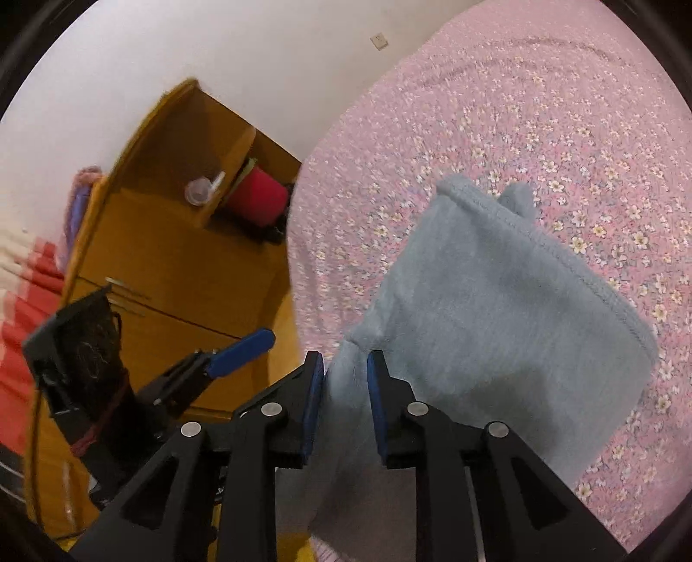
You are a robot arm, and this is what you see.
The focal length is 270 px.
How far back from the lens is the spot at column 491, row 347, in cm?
12.8 cm
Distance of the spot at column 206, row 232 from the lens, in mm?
852 mm
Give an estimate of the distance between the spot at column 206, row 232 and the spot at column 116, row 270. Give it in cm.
36.6 cm
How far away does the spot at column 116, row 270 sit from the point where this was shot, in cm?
56.8 cm
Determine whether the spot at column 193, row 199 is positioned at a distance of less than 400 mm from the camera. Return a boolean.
false
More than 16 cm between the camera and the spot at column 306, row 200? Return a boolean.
true
